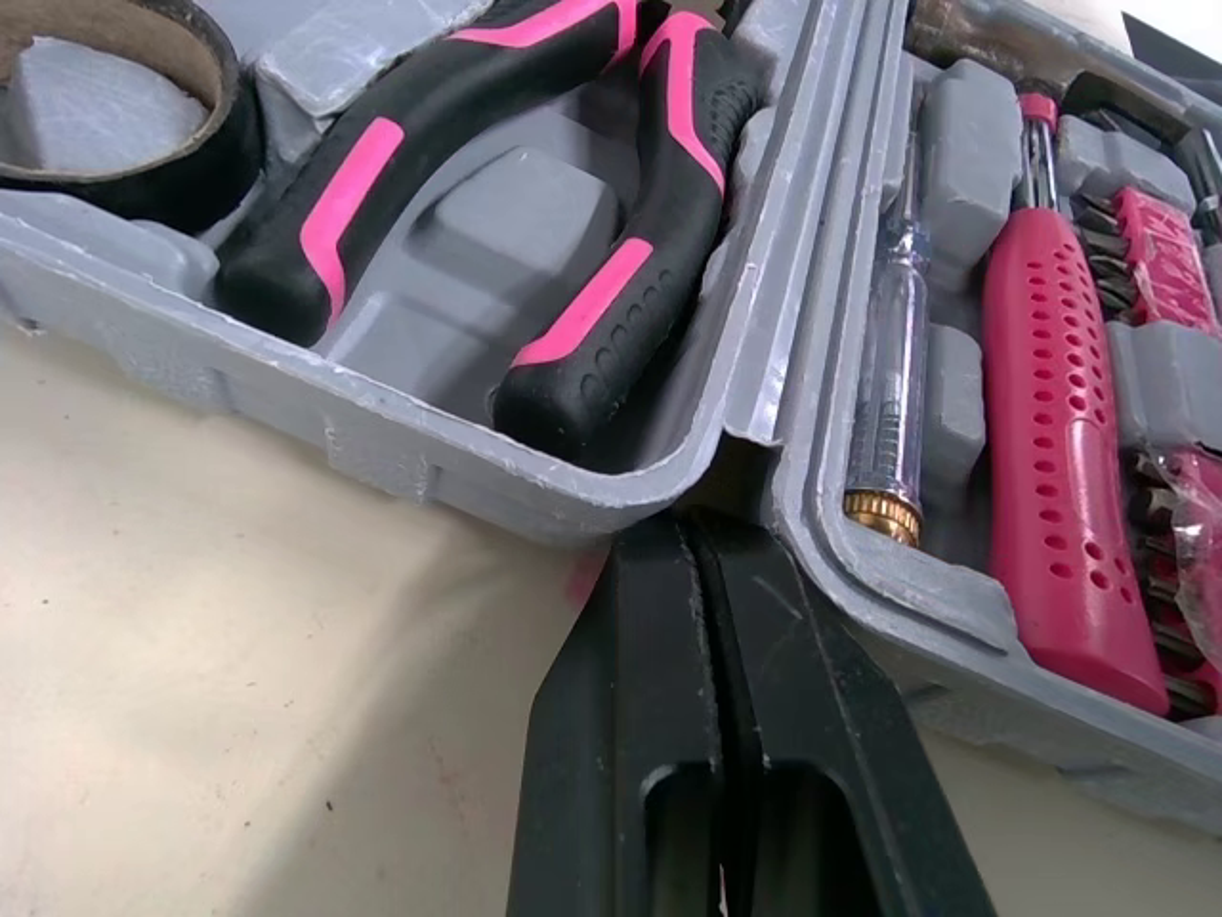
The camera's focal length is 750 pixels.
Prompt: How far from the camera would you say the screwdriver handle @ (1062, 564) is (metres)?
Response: Close to 0.091 m.

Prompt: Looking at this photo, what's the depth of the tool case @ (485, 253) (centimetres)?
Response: The tool case @ (485, 253) sits about 10.1 cm away.

